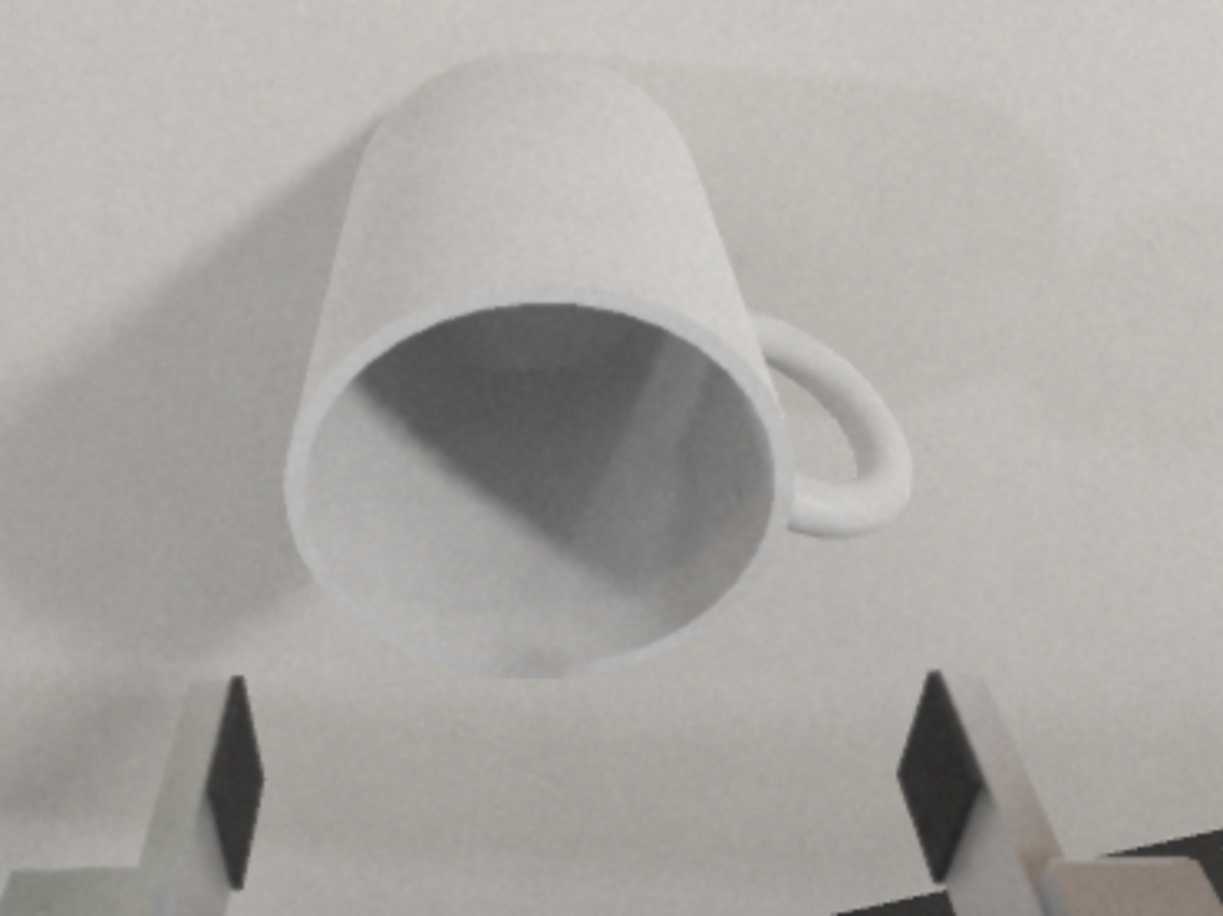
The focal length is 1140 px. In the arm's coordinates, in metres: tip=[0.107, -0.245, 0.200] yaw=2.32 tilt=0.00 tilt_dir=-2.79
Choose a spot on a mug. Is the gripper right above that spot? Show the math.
Mug: pixel (555, 416)
Spot straight below the gripper: (545, 240)
Gap right in the picture: about 0.002 m
Gap up in the picture: about -0.033 m
Picture right, in the arm's axes = (cos(yaw), sin(yaw)) = (cos(2.32), sin(2.32)) = (-0.681, 0.732)
Picture up, in the arm's axes = (-sin(yaw), cos(yaw)) = (-0.732, -0.681)
Move = gap right * picture right + gap up * picture up = 0.002 * (-0.681, 0.732) + (-0.033) * (-0.732, -0.681) = (0.023, 0.024) m
New position = tip + move = (0.107, -0.245) + (0.023, 0.024) = (0.130, -0.221) m
Distance to move = sqrt(0.023^2 + 0.024^2) = 0.033 m
Lined up (within 0.02 m)? 0.033 >= 0.02, so no
